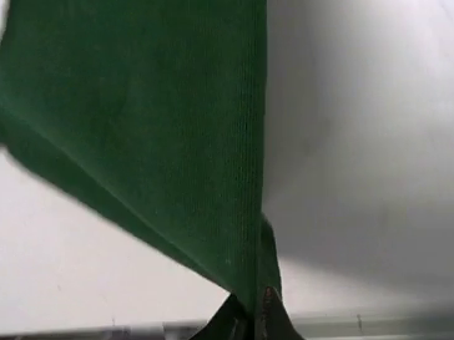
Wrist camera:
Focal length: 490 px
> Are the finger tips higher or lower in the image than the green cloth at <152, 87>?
Lower
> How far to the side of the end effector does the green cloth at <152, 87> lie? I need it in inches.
Left 2.1 in
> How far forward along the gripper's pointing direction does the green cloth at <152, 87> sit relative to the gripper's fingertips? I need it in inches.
4.8 in
